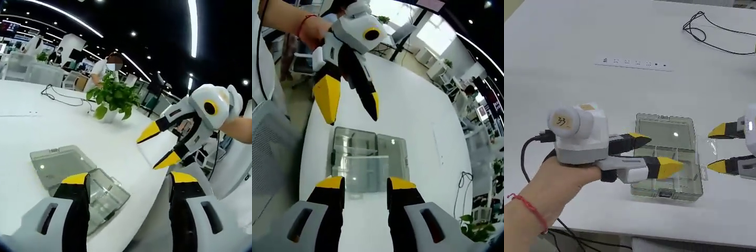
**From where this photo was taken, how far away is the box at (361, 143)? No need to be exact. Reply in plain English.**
Looking through the camera, the box at (361, 143) is about 32 cm away.

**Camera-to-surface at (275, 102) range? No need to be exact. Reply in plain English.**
From the look of it, the surface at (275, 102) is 19 cm from the camera.

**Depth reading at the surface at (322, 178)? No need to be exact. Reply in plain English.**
The camera sees the surface at (322, 178) at a depth of 23 cm.

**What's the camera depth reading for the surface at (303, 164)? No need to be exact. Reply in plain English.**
In camera coordinates, the surface at (303, 164) has a depth of 22 cm.

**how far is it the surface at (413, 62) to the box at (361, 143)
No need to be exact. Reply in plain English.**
The estimated distance from the box at (361, 143) to the surface at (413, 62) is 422 cm.

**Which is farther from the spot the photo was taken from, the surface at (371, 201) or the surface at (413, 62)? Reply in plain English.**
Of the pair the surface at (371, 201) and the surface at (413, 62), the one farther out is the surface at (413, 62).

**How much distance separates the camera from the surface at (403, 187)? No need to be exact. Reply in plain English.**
The surface at (403, 187) is at a depth of 8 cm.

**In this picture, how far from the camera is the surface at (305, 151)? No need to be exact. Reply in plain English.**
From the look of it, the surface at (305, 151) is 24 cm from the camera.

